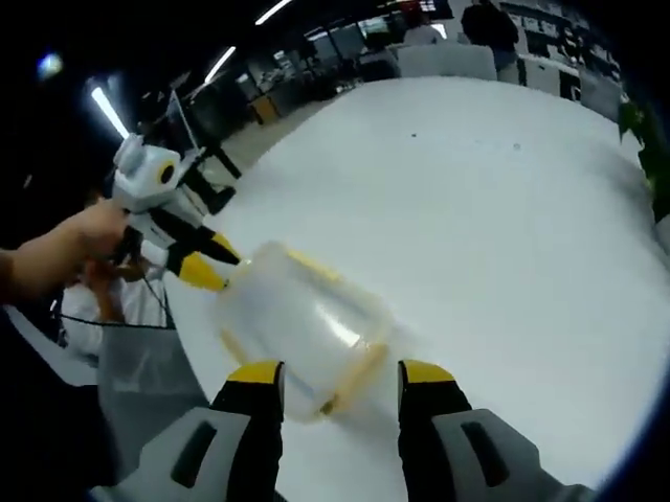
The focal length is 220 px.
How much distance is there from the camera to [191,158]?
0.577 meters

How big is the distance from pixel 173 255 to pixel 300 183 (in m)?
0.313

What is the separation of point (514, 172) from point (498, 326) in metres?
0.243

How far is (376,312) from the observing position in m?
0.222

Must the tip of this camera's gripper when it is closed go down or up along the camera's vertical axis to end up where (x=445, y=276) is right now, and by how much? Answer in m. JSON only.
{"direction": "up", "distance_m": 0.035}

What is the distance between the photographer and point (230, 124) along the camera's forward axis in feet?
13.379

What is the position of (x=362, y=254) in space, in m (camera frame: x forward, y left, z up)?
(0.270, -0.030, 0.003)

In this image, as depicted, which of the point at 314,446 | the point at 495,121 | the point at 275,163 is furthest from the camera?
the point at 275,163

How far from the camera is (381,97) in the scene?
1.996 ft

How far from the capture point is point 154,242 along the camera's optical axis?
0.525ft

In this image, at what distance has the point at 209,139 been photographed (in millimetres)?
613

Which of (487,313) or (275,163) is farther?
(275,163)

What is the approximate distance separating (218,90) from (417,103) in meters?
5.335

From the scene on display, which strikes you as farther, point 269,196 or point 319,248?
point 269,196

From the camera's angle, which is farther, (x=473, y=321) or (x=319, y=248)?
(x=319, y=248)

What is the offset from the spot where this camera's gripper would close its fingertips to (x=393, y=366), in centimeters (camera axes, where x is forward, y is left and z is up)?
(5.7, -4.0, -4.7)

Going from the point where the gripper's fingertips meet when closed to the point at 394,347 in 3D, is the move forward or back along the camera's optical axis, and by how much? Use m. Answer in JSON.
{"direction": "forward", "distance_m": 0.067}

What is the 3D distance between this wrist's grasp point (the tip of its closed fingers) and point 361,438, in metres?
0.117

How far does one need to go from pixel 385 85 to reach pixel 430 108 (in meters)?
0.450

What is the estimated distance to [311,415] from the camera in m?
0.183

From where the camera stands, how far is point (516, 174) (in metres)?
0.236

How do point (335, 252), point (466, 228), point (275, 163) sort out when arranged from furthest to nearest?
point (275, 163)
point (335, 252)
point (466, 228)

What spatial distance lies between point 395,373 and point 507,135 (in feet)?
1.494

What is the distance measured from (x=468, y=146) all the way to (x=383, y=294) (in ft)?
1.009

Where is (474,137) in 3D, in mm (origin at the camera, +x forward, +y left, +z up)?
(316, -259, 227)

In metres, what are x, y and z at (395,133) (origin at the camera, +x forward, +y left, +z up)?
(0.416, -0.124, 0.269)

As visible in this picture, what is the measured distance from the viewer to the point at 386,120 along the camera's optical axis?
0.470m
